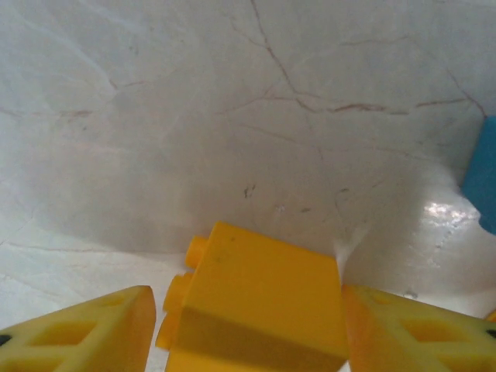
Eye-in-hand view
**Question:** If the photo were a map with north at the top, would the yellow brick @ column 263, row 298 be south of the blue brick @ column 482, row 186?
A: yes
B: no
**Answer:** A: yes

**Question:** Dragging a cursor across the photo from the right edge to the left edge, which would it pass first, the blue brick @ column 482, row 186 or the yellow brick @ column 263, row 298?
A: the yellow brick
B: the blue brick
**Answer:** B: the blue brick

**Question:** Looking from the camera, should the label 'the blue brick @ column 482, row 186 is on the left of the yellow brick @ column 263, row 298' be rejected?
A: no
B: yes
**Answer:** B: yes

